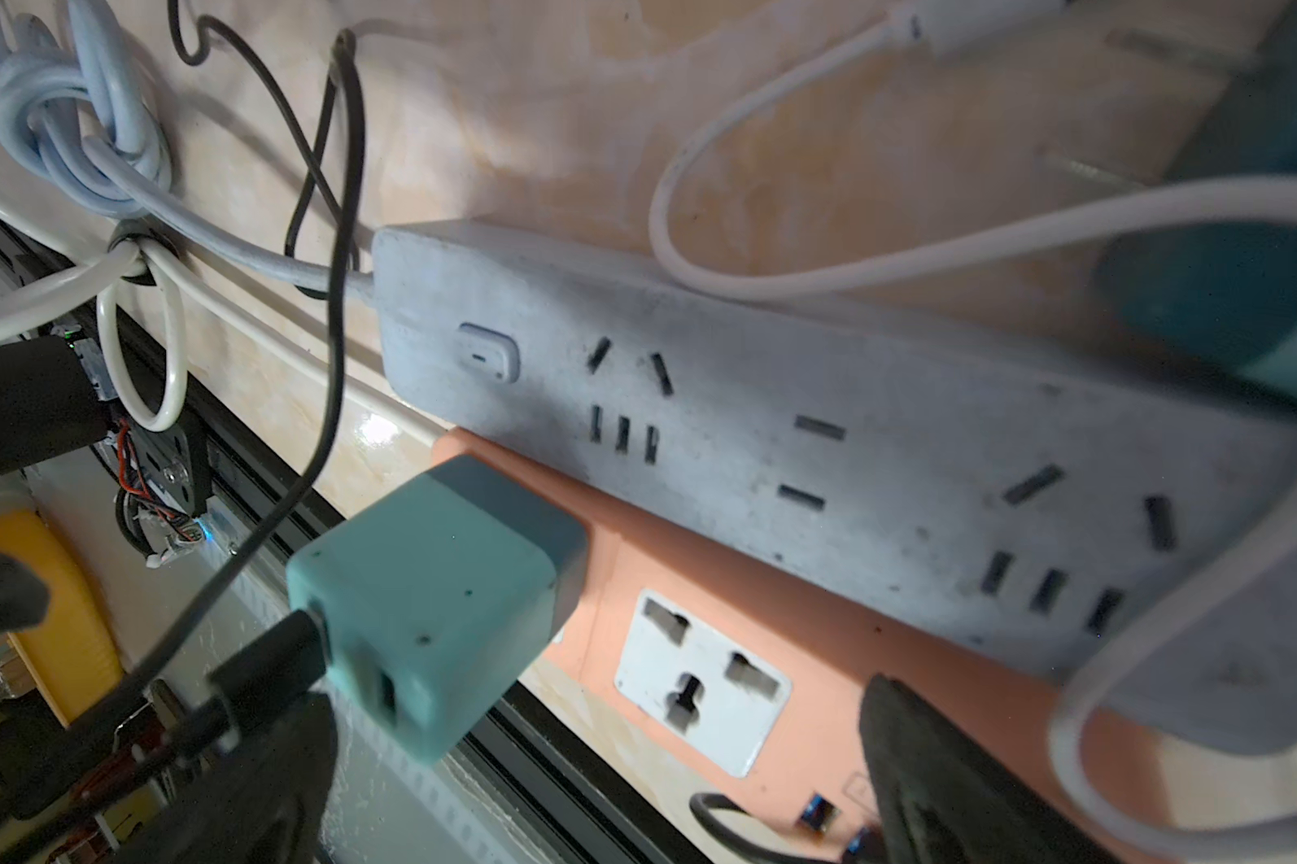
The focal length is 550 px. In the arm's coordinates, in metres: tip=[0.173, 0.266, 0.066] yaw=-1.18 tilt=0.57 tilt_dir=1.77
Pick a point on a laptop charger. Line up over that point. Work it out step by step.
Laptop charger: pixel (436, 597)
Where the gripper would land: (673, 621)
Gap right in the image ≈ -0.031 m
Gap up in the image ≈ 0.016 m
Image right, in the arm's axes = (cos(yaw), sin(yaw)) = (cos(-1.18), sin(-1.18)) = (0.381, -0.925)
Image up, in the arm's axes = (-sin(yaw), cos(yaw)) = (0.925, 0.381)
Move = gap right * image right + gap up * image up = -0.031 * (0.381, -0.925) + 0.016 * (0.925, 0.381) = (0.003, 0.035) m
New position = tip + move = (0.173, 0.266) + (0.003, 0.035) = (0.176, 0.301) m
Length of the move = sqrt(0.003^2 + 0.035^2) = 0.035 m
Lined up before moving (within 0.02 m)? 0.035 >= 0.02, so no
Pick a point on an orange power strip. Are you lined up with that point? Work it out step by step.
Orange power strip: pixel (763, 582)
Where the gripper would land: (673, 621)
Gap right in the image ≈ 0.017 m
Gap up in the image ≈ 0.012 m
Image right, in the arm's axes = (cos(yaw), sin(yaw)) = (cos(-1.18), sin(-1.18)) = (0.381, -0.925)
Image up, in the arm's axes = (-sin(yaw), cos(yaw)) = (0.925, 0.381)
Move = gap right * image right + gap up * image up = 0.017 * (0.381, -0.925) + 0.012 * (0.925, 0.381) = (0.018, -0.011) m
New position = tip + move = (0.173, 0.266) + (0.018, -0.011) = (0.191, 0.255) m
Length of the move = sqrt(0.018^2 + (-0.011)^2) = 0.021 m
Lined up (within 0.02 m)? 0.021 >= 0.02, so no
